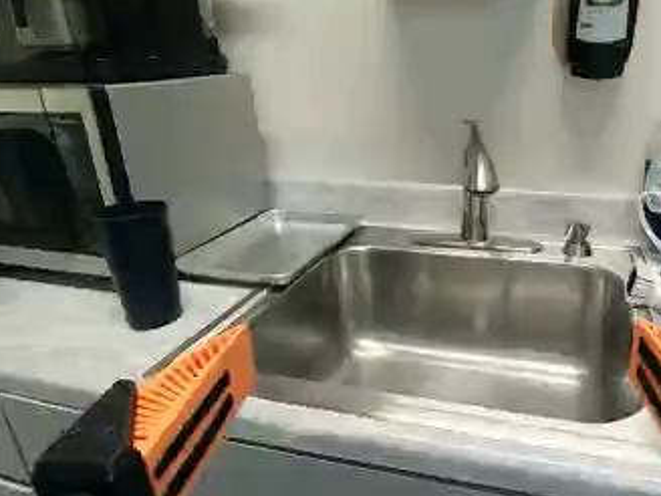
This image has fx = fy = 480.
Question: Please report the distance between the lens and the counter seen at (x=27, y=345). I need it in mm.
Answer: 755 millimetres

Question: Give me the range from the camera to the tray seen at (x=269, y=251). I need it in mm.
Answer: 916 millimetres

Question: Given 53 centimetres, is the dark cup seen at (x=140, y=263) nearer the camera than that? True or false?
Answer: false

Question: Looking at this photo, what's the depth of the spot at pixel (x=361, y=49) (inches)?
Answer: 39 inches

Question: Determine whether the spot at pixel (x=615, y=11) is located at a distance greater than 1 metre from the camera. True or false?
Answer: false

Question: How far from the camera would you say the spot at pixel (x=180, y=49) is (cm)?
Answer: 92 centimetres

